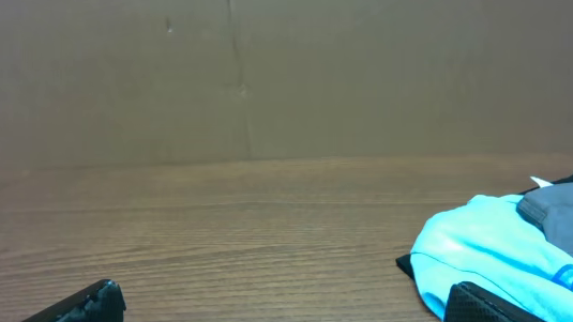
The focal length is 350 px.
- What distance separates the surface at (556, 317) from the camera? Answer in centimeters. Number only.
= 25.5
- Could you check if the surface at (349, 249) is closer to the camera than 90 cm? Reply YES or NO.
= YES
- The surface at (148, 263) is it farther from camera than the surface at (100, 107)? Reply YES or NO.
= NO
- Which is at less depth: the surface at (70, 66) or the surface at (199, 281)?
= surface at (199, 281)
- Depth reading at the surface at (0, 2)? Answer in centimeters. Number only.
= 54.0
